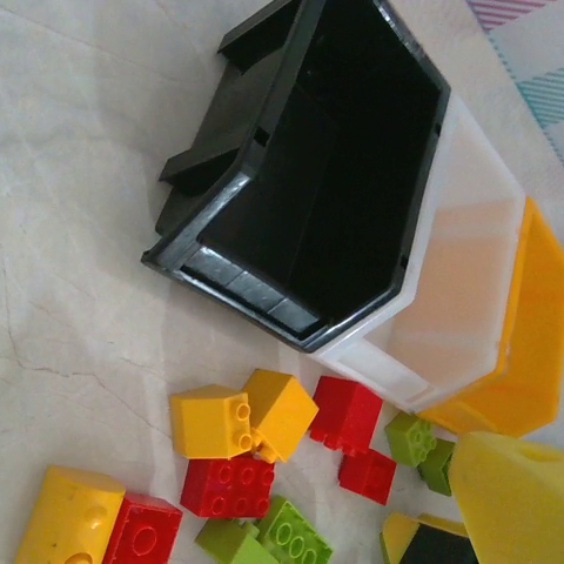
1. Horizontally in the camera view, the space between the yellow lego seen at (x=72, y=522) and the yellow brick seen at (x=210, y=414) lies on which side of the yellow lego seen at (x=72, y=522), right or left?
right
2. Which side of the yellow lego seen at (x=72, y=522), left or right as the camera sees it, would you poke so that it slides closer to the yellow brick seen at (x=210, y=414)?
left
